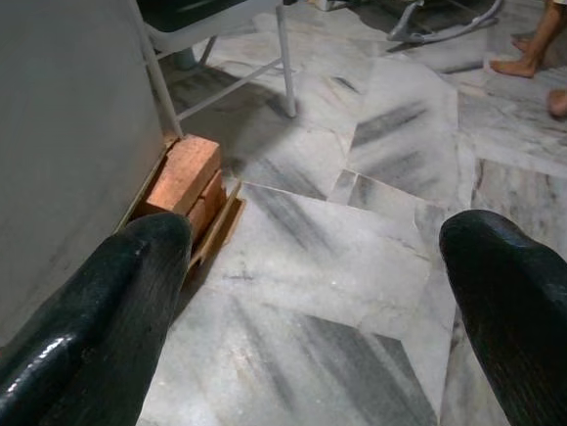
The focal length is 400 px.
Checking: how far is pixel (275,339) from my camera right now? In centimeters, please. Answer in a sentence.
From the lens, pixel (275,339) is about 80 centimetres away.
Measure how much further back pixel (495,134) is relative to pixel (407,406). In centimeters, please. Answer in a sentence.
The distance from the camera to pixel (495,134) minus the distance to pixel (407,406) comes out to 46 centimetres.
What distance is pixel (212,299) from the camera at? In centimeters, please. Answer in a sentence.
Pixel (212,299) has a depth from the camera of 84 centimetres.
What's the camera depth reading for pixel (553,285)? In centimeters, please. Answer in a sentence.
Relative to the camera, pixel (553,285) sits at a depth of 7 centimetres.
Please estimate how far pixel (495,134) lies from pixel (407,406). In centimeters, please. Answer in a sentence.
Taking depth into account, pixel (495,134) and pixel (407,406) are 87 centimetres apart.
